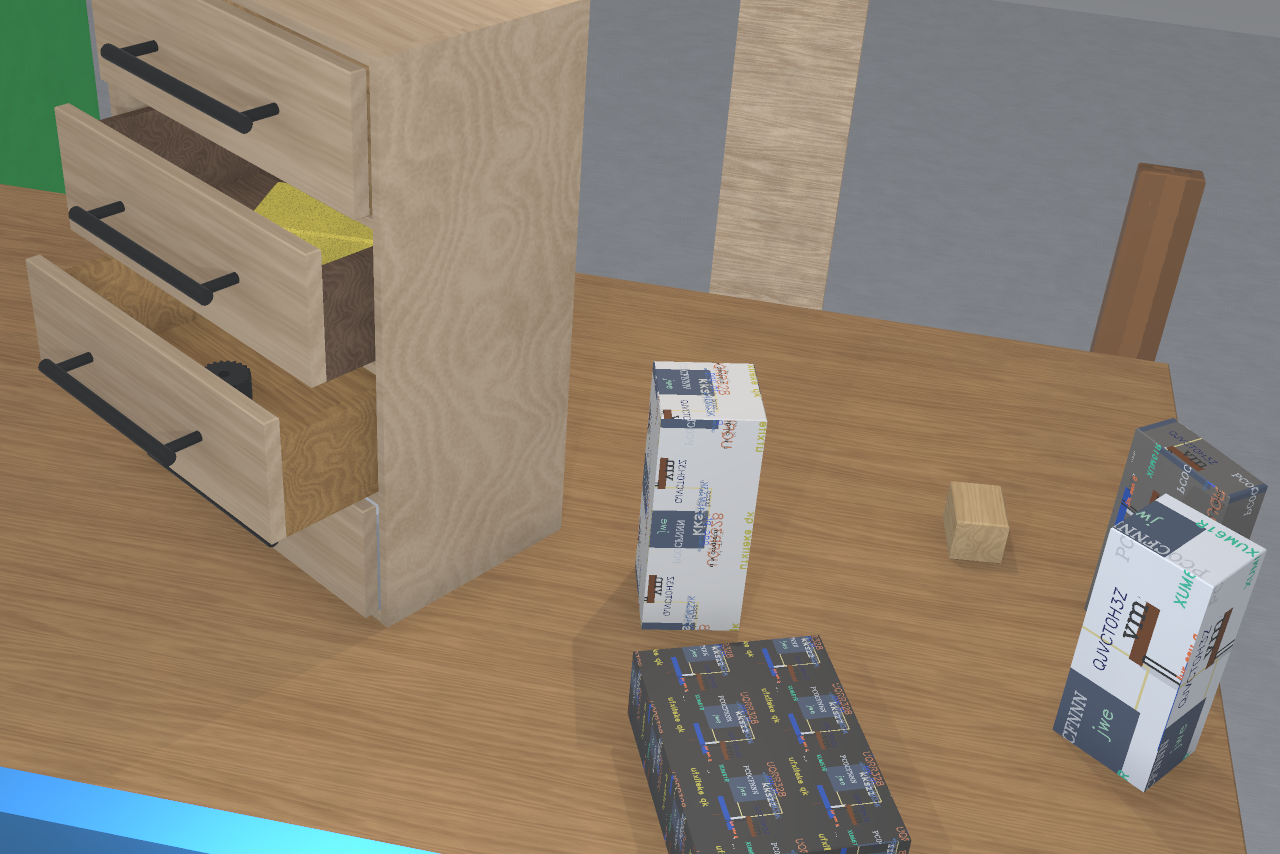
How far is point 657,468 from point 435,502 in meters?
0.168

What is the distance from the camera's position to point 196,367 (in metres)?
1.092

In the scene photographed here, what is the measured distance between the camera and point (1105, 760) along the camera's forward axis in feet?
3.748

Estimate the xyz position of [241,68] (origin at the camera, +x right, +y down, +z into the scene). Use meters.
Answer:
(-0.255, -0.229, 1.050)

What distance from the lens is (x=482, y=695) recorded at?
45.67 inches

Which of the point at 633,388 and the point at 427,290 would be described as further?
the point at 633,388

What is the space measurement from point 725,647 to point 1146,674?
0.921 ft

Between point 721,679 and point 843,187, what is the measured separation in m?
3.123

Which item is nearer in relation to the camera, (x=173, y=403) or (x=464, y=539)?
(x=173, y=403)

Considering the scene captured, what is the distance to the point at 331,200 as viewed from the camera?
1.035m

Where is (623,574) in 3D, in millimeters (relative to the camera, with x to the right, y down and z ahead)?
(-13, 115, 1284)

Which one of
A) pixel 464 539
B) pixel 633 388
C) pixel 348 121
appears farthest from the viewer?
pixel 633 388

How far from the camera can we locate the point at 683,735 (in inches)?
41.64

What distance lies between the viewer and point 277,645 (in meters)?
1.188

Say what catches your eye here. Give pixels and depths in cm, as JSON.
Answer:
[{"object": "block", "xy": [975, 522], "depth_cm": 130.9}]

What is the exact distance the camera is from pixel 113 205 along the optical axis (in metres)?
1.140

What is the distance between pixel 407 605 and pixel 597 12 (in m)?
4.051

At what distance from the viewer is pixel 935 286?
369.6cm
